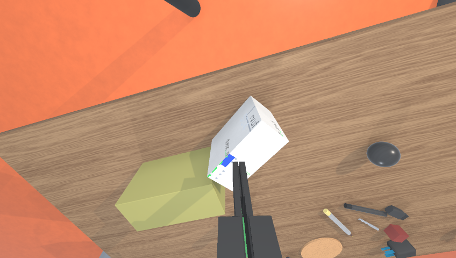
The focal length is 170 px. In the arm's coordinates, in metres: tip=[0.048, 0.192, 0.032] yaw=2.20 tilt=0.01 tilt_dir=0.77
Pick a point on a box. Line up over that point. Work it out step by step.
Box: at (244, 142)
Spot straight below the gripper: (237, 156)
Error right in the picture: about 0.008 m
Error up in the picture: about 0.018 m
Picture right, in the arm's axes = (cos(yaw), sin(yaw)) = (cos(2.20), sin(2.20)) = (-0.589, 0.808)
Picture up, in the arm's axes = (-sin(yaw), cos(yaw)) = (-0.808, -0.589)
Move = error right * picture right + error up * picture up = 0.008 * (-0.589, 0.808) + 0.018 * (-0.808, -0.589) = (-0.019, -0.004) m
Target = tip + move = (0.048, 0.192) + (-0.019, -0.004) = (0.029, 0.188) m
Length of the move = sqrt((-0.019)^2 + (-0.004)^2) = 0.019 m
Lined up before the move (within 0.02 m)? 0.019 < 0.02, so yes
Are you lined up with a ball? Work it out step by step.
Ball: at (383, 154)
Spot straight below the gripper: (237, 156)
Error right in the picture: about 0.222 m
Error up in the picture: about -0.042 m
Picture right, in the arm's axes = (cos(yaw), sin(yaw)) = (cos(2.20), sin(2.20)) = (-0.589, 0.808)
Picture up, in the arm's axes = (-sin(yaw), cos(yaw)) = (-0.808, -0.589)
Move = error right * picture right + error up * picture up = 0.222 * (-0.589, 0.808) + (-0.042) * (-0.808, -0.589) = (-0.097, 0.204) m
Target = tip + move = (0.048, 0.192) + (-0.097, 0.204) = (-0.049, 0.396) m
Length of the move = sqrt((-0.097)^2 + 0.204^2) = 0.226 m
Lined up (within 0.02 m)? 0.226 >= 0.02, so no
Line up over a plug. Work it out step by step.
Plug: at (396, 212)
Spot straight below the gripper: (237, 156)
Error right in the picture: about 0.327 m
Error up in the picture: about -0.201 m
Picture right, in the arm's axes = (cos(yaw), sin(yaw)) = (cos(2.20), sin(2.20)) = (-0.589, 0.808)
Picture up, in the arm's axes = (-sin(yaw), cos(yaw)) = (-0.808, -0.589)
Move = error right * picture right + error up * picture up = 0.327 * (-0.589, 0.808) + (-0.201) * (-0.808, -0.589) = (-0.030, 0.383) m
Target = tip + move = (0.048, 0.192) + (-0.030, 0.383) = (0.018, 0.575) m
Length of the move = sqrt((-0.030)^2 + 0.383^2) = 0.384 m
Lined up before the move (within 0.02 m)? 0.384 >= 0.02, so no
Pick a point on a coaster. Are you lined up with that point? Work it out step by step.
Coaster: at (321, 248)
Spot straight below the gripper: (237, 156)
Error right in the picture: about 0.216 m
Error up in the picture: about -0.344 m
Picture right, in the arm's axes = (cos(yaw), sin(yaw)) = (cos(2.20), sin(2.20)) = (-0.589, 0.808)
Picture up, in the arm's axes = (-sin(yaw), cos(yaw)) = (-0.808, -0.589)
Move = error right * picture right + error up * picture up = 0.216 * (-0.589, 0.808) + (-0.344) * (-0.808, -0.589) = (0.151, 0.377) m
Target = tip + move = (0.048, 0.192) + (0.151, 0.377) = (0.199, 0.569) m
Length of the move = sqrt(0.151^2 + 0.377^2) = 0.406 m
Lined up (within 0.02 m)? 0.406 >= 0.02, so no
